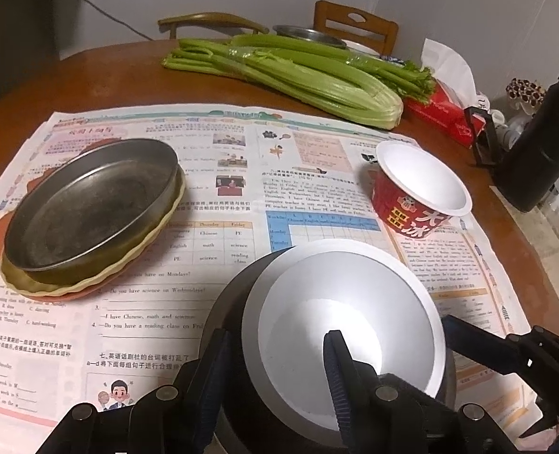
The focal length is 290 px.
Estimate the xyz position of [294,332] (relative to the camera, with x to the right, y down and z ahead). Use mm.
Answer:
(8, 57, 153)

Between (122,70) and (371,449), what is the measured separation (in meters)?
0.589

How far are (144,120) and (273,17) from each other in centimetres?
122.1

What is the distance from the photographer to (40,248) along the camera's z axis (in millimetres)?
155

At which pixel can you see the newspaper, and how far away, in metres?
(210, 202), 0.239 metres

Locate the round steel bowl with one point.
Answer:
(348, 340)

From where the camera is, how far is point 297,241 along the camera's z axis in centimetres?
22.9

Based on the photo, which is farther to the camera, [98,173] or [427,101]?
[427,101]

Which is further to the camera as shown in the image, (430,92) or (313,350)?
(430,92)

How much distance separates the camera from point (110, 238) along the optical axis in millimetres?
129

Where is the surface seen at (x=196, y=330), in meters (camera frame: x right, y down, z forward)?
(-0.051, 0.062, 0.167)

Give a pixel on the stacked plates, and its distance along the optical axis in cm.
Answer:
[91, 216], 17.8 cm

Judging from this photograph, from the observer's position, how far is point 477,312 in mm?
223

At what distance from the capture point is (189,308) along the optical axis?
176 mm

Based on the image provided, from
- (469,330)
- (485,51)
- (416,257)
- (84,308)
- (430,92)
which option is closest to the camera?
(469,330)

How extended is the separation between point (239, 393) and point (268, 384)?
1.4 cm

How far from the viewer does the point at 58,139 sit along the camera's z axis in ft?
0.876

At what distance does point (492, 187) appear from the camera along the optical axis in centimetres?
41.1

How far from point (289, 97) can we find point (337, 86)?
0.080 m

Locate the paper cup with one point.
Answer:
(422, 190)

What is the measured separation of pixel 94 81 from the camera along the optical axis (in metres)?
0.386
